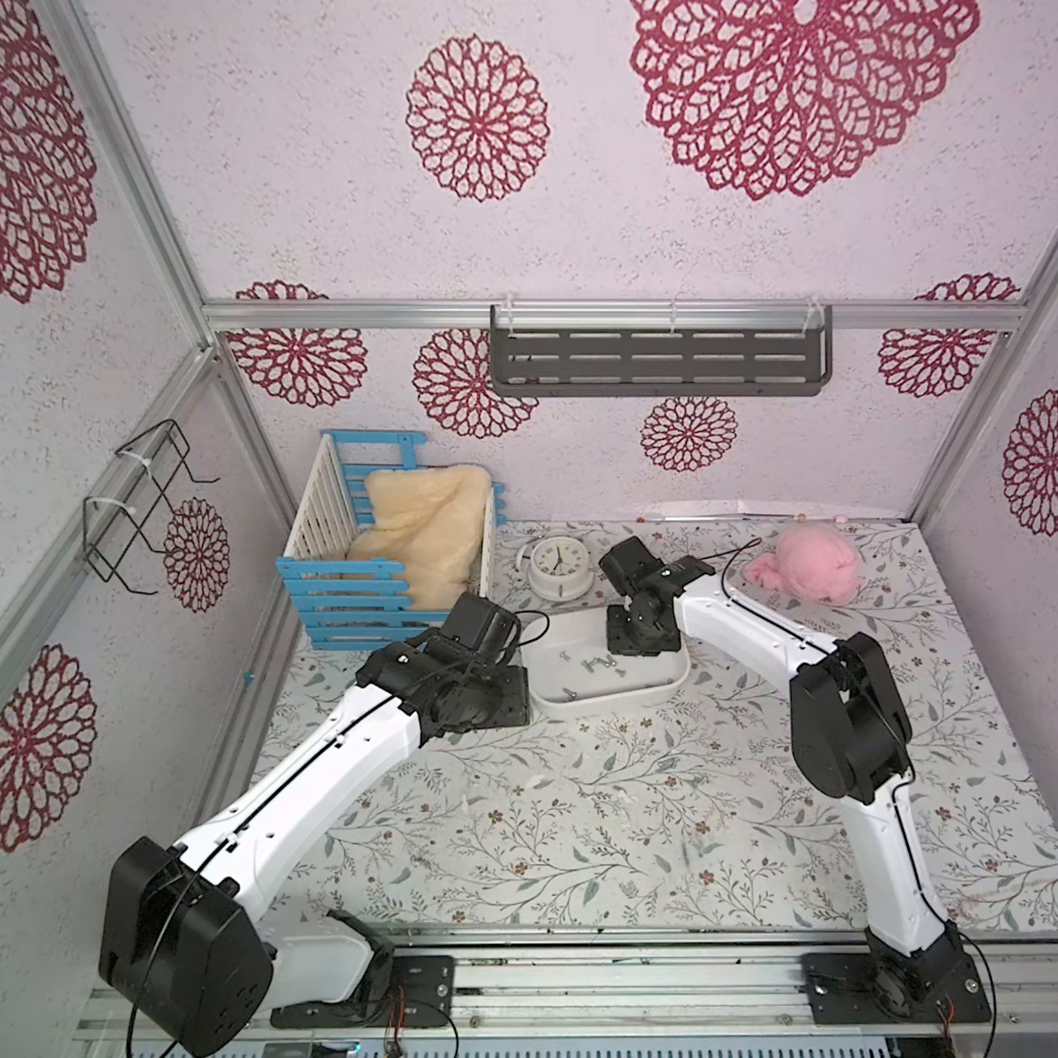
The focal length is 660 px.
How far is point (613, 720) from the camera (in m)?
0.981
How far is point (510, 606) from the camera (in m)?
1.114
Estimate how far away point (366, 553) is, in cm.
115.5
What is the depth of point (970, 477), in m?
1.135
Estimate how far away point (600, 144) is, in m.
0.805
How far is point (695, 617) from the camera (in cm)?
70.3
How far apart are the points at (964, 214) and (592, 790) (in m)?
0.918
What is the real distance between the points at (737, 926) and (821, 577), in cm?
54.4
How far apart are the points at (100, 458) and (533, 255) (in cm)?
60.4
